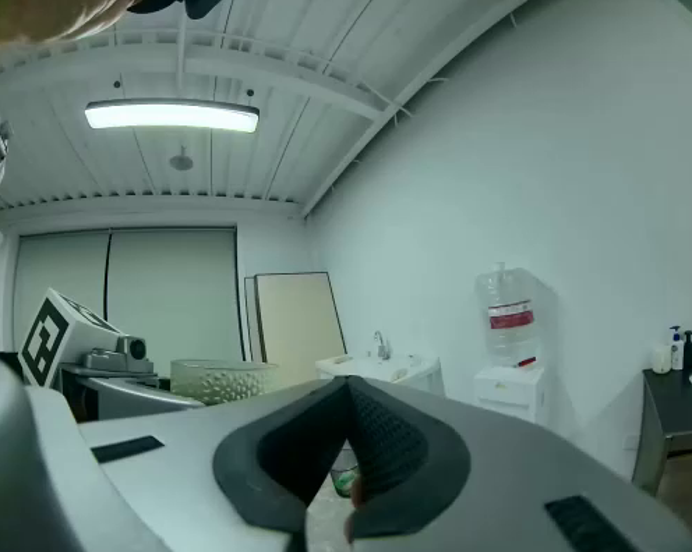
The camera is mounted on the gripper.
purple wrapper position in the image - Not found
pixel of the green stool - No green stool in this image
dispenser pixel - (511, 384)
